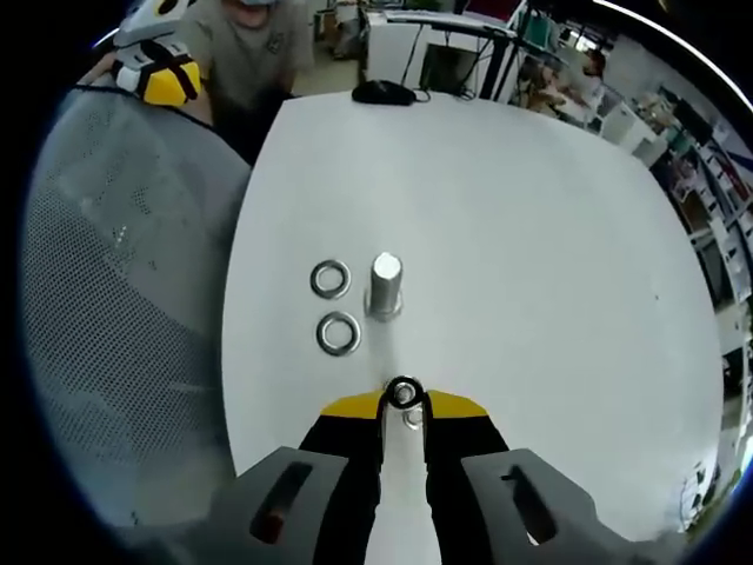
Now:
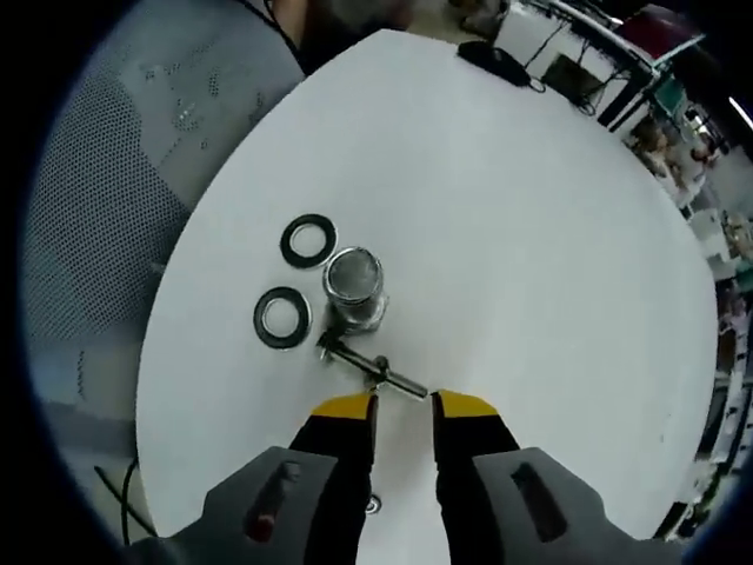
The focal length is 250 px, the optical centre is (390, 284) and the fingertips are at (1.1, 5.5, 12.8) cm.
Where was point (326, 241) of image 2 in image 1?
[342, 274]
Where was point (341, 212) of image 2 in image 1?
[340, 247]
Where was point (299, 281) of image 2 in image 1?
[338, 307]
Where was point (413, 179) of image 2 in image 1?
[374, 209]
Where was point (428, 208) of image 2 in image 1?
[393, 223]
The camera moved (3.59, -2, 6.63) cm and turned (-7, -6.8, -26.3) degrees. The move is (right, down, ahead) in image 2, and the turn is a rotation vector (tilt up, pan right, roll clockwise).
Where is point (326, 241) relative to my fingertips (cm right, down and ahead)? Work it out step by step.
In image 1: (342, 274)
Lens distortion: small
Without the rotation = (342, 274) rotated by (7, 6.8, 26.3) degrees = (387, 231)
Disparity in x = 387 - 326 = 61 px
Pixels from centre = 387 - 390 = -3 px
Depth = (focal length * move right - pixels from centre * move ahead) / disparity = (250 * 3.59 - (-3) * 6.63) / 61 = (897.5 - (-19.89)) / 61 = 917.39 / 61 = 15.0 cm
Right of the camera ≈ -4.0 cm
Down from the camera ≈ -2.6 cm
Offset = (right, down, depth) - fingertips = (-4.0, -2.6, 15.0) - (1.1, 5.5, 12.8) = (-5.1, -8.1, 2.2) cm
Would the fingertips close on that exact spot? no
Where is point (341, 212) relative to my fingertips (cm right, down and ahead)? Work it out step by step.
In image 1: (340, 247)
Lens distortion: small
Without the rotation = (340, 247) rotated by (7, 6.8, 26.3) degrees = (397, 205)
Disparity in x = 397 - 341 = 56 px
Pixels from centre = 397 - 390 = 7 px
Depth = (focal length * move right - pixels from centre * move ahead) / disparity = (250 * 3.59 - 7 * 6.63) / 56 = (897.5 - 46.41) / 56 = 851.09 / 56 = 15.2 cm
Right of the camera ≈ -3.1 cm
Down from the camera ≈ -4.5 cm
Offset = (right, down, depth) - fingertips = (-3.1, -4.5, 15.2) - (1.1, 5.5, 12.8) = (-4.2, -10.0, 2.4) cm
Would the fingertips close on that exact spot? no
